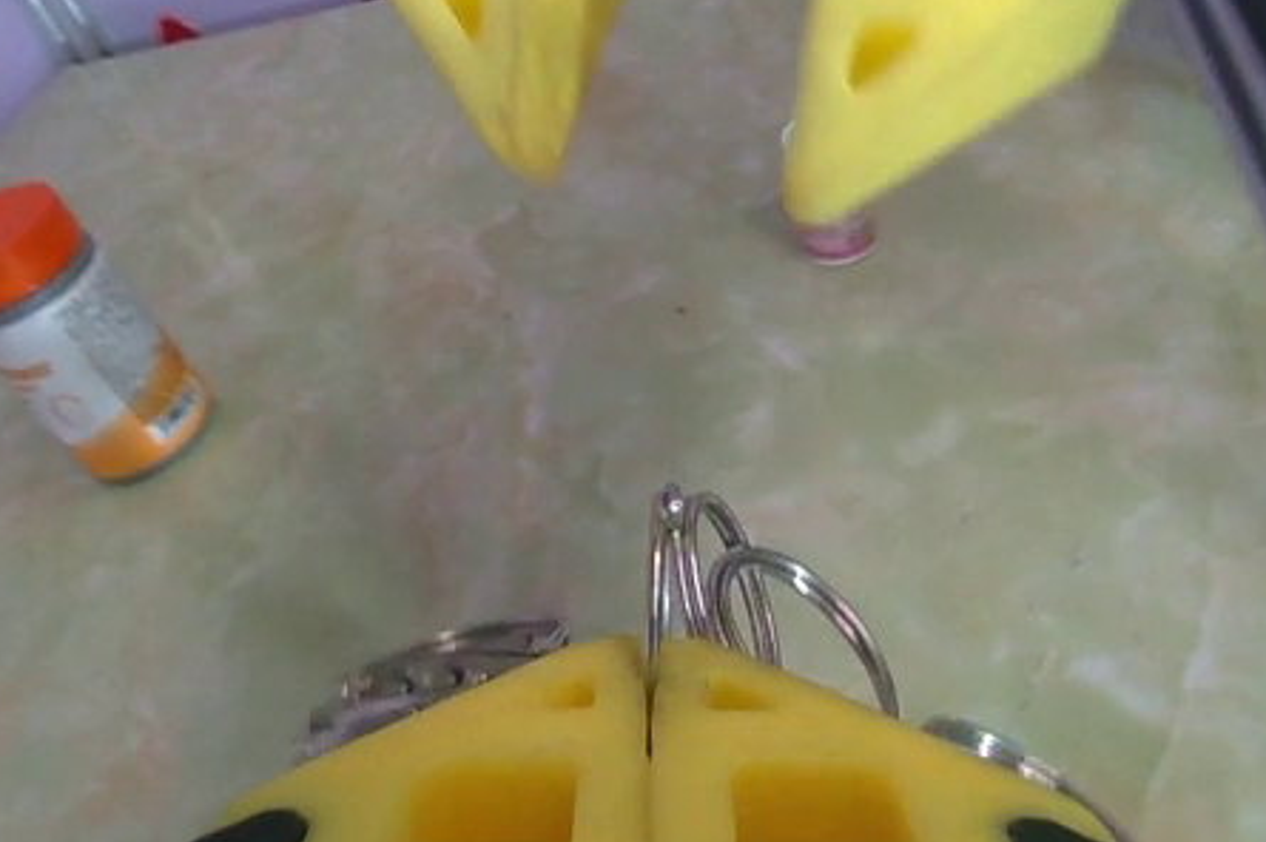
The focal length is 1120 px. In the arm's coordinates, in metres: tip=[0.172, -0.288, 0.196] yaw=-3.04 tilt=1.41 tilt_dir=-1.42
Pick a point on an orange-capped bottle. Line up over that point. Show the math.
Orange-capped bottle: at (15, 265)
Where the gripper would land: below the picture
Error right in the picture ≈ -0.245 m
Error up in the picture ≈ 0.231 m
Picture right, in the arm's axes = (cos(yaw), sin(yaw)) = (cos(-3.04), sin(-3.04)) = (-0.995, -0.101)
Picture up, in the arm's axes = (-sin(yaw), cos(yaw)) = (0.101, -0.995)
Move = error right × picture right + error up × picture up = -0.245 × (-0.995, -0.101) + 0.231 × (0.101, -0.995) = (0.267, -0.205) m
Target = tip + move = (0.172, -0.288) + (0.267, -0.205) = (0.439, -0.493) m
Length of the move = √(0.267² + (-0.205)²) = 0.337 m
Already lined up (within 0.02 m)? 0.337 ≥ 0.02, so no
